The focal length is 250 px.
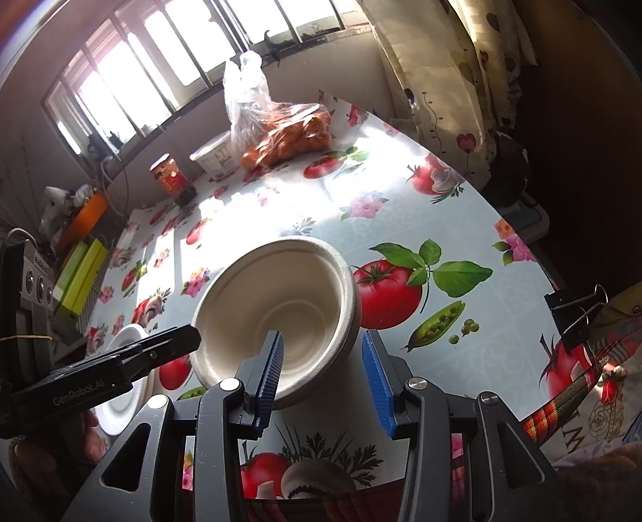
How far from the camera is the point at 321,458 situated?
139 millimetres

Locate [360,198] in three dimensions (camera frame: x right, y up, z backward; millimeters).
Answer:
(49, 89, -288)

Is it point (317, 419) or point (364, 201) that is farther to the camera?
point (364, 201)

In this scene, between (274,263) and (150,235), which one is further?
(150,235)

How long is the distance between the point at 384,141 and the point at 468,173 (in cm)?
22.0

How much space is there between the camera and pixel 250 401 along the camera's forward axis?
0.070 meters

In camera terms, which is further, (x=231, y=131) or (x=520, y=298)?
(x=231, y=131)

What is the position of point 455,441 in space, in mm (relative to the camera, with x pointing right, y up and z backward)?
(85, -107, -111)

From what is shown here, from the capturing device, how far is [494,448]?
0.043m

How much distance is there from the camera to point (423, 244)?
0.216 meters

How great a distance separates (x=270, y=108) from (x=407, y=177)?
1.081 ft

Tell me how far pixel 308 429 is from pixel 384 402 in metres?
0.111

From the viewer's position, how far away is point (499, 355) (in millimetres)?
133

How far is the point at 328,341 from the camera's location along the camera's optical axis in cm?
17.7

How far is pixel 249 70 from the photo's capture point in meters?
0.296

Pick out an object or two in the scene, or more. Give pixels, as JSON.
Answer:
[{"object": "binder clip", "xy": [573, 309]}]

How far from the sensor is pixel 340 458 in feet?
0.442

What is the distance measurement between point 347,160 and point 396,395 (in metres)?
0.360
